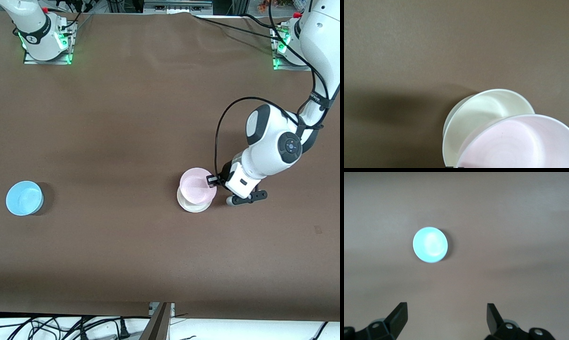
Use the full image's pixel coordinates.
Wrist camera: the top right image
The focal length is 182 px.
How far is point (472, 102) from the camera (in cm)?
22.6
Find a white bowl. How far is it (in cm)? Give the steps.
Location: (478, 116)
Opposite edges: (443, 143), (518, 93)
Size in pixels = √((518 − 443)² + (143 − 93)²) = 90 px
True size ≈ 11.5 cm
Distance from the camera = focal length × true size ÷ size in pixels = 182 × 11.5 ÷ 90 = 23.3 cm
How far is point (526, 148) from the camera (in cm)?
17.7
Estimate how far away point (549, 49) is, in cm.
26.1
